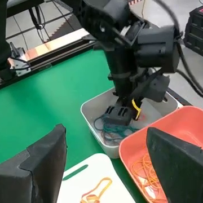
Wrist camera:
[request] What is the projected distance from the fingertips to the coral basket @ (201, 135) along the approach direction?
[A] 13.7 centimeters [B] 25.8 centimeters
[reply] B
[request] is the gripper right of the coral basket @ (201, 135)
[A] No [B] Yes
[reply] A
